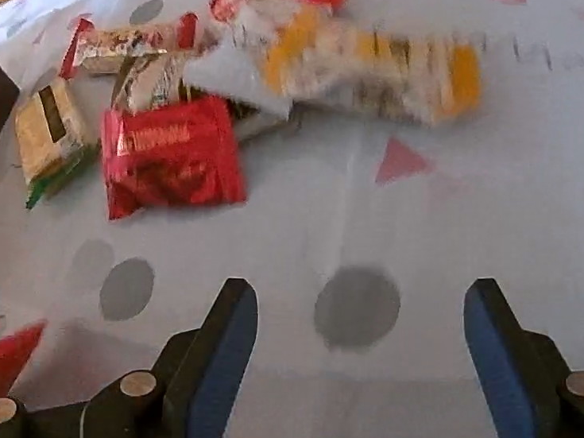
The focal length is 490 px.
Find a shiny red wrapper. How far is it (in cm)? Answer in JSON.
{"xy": [173, 153], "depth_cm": 20.0}
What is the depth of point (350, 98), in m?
0.192
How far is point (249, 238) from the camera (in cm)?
19.3
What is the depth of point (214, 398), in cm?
8.2
